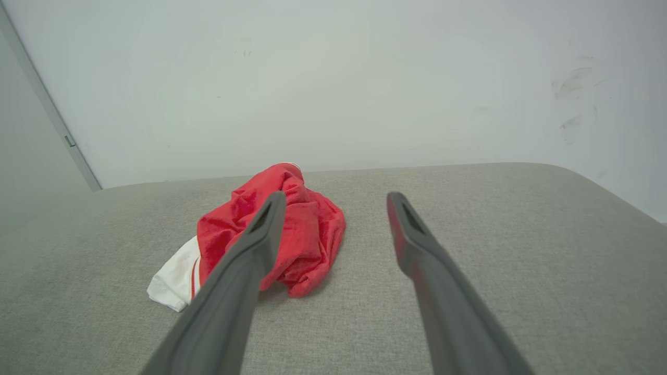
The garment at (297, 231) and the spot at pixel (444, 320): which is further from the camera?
The garment at (297, 231)
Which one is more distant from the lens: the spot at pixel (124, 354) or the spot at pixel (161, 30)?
The spot at pixel (161, 30)
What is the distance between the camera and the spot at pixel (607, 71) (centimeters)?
53.2 cm
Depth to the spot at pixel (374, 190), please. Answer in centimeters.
41.7 cm
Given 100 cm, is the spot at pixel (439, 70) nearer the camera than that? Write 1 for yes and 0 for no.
1
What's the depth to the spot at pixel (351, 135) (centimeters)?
66.6 cm
